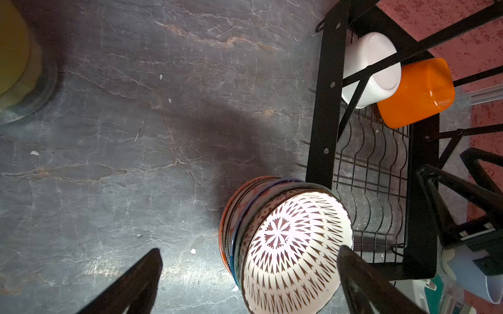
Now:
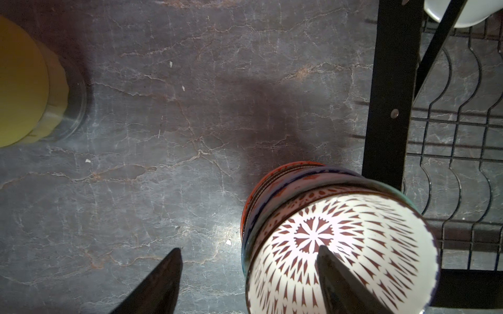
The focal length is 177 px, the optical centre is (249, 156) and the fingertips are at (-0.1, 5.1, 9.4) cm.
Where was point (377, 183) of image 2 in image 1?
[325, 188]
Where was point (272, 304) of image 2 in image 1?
[251, 287]
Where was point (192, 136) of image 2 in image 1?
[171, 145]
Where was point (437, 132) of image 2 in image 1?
[344, 169]
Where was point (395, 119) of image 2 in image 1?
[326, 154]
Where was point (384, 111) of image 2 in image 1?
[320, 148]
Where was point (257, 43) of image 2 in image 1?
[237, 82]
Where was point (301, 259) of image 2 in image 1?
[268, 252]
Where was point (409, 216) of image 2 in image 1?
[340, 209]
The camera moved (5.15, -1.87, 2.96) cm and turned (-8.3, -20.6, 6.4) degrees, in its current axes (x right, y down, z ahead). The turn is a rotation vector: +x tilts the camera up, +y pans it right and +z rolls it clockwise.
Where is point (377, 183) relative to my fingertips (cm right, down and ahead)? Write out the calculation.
Same point in image 1: (325, 188)
Lens distortion: small
Corrected for the turn = (325, 188) rotated by (8.3, 20.6, -6.4) degrees = (420, 152)
Disparity in x = 420 − 377 = 43 px
Pixels from centre = 420 − 249 = 171 px
Depth = (focal length × move right − pixels from centre × move ahead) ÷ disparity = (177 × 5.15 − 171 × 2.96) ÷ 43 = (911.55 − 506.16) ÷ 43 = 405.39 ÷ 43 = 9.4 cm
Right of the camera = (x − centre x) × depth ÷ focal length = (377 − 249) × 9.4 ÷ 177 = 6.8 cm
Down from the camera = (y − centre y) × depth ÷ focal length = (183 − 156) × 9.4 ÷ 177 = 1.4 cm
Offset = (right, down, depth) − fingertips = (6.8, 1.4, 9.4) − (-0.1, 5.1, 9.4) = (6.9, -3.7, 0.0) cm
Between the fingers? no
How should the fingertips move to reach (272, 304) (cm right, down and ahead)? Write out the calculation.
Same point in image 1: (251, 287)
Lens distortion: small
Corrected for the turn = (251, 287) rotated by (8.3, 20.6, -6.4) degrees = (328, 255)
Disparity in x = 328 − 272 = 56 px
Pixels from centre = 328 − 249 = 79 px
Depth = (focal length × move right − pixels from centre × move ahead) ÷ disparity = (177 × 5.15 − 79 × 2.96) ÷ 56 = (911.55 − 233.84) ÷ 56 = 677.71 ÷ 56 = 12.1 cm
Right of the camera ≈ 1.6 cm
Down from the camera ≈ 9.5 cm
Offset = (right, down, depth) − fingertips = (1.6, 9.5, 12.1) − (-0.1, 5.1, 9.4) = (1.7, 4.4, 2.7) cm
Between the fingers? no
